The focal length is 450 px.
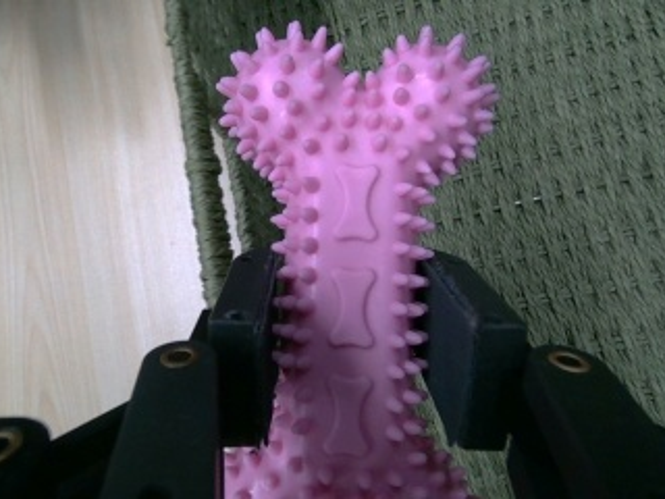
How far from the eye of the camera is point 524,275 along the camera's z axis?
0.234 metres

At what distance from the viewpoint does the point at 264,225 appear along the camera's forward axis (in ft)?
0.664

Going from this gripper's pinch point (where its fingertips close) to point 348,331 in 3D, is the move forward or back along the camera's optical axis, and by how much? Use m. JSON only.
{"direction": "back", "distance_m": 0.040}

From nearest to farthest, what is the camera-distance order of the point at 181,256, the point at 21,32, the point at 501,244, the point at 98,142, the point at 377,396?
the point at 377,396, the point at 501,244, the point at 181,256, the point at 98,142, the point at 21,32

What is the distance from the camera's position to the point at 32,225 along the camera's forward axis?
0.285m

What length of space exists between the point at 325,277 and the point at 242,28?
0.255 metres

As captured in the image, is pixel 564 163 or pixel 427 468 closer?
pixel 427 468

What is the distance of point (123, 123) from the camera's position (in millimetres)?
289

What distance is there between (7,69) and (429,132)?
365 mm

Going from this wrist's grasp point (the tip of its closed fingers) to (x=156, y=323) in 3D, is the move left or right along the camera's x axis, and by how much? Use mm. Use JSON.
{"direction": "left", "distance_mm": 105}

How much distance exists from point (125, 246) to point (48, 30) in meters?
0.180

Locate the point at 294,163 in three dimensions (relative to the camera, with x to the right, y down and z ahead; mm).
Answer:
(-7, -14, 75)

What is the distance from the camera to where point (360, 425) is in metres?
0.072

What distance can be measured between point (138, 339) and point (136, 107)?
0.498 feet

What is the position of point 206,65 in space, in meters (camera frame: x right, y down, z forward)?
(-0.049, -0.072, 0.173)

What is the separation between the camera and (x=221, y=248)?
5.39 inches

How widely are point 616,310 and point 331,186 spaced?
207 millimetres

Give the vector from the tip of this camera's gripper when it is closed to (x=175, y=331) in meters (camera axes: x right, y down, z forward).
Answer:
(-0.093, 0.042, 0.146)

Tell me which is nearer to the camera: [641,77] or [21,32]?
[641,77]

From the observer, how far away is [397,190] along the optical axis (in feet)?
0.240

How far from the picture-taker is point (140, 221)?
0.275 meters

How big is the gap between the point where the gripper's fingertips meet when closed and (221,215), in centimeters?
4.9

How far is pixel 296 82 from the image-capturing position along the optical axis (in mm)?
75

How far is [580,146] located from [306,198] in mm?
217

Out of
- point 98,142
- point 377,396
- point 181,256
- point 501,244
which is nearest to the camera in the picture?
point 377,396

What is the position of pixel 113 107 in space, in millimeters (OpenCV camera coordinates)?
(-147, -96, 292)

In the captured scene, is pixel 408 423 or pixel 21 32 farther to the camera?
pixel 21 32
